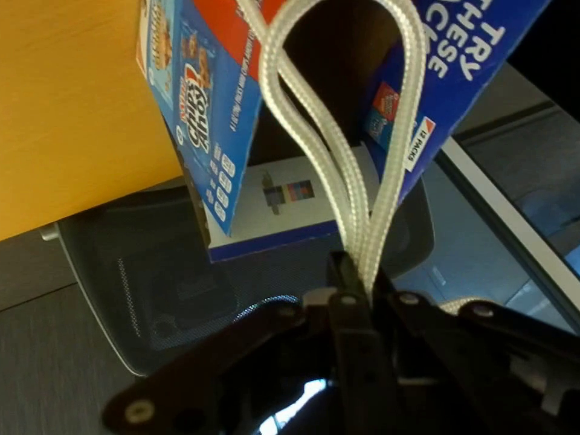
| further back: the point at x=353, y=237 or the point at x=527, y=167 | the point at x=527, y=167 |
| estimated 3D distance, the point at x=214, y=148 to the point at x=306, y=379 | 18.2cm |
| larger camera distance the point at x=243, y=327 or the point at x=508, y=237 | the point at x=508, y=237 |
| the point at x=214, y=148 distance from lens | 27.6cm |
| depth of the point at x=557, y=176 | 363.0cm |
| the point at x=306, y=379 distance from lens | 12.5cm |
| Euclidean distance the point at x=508, y=237 to the point at x=557, y=176 | 172.0cm |
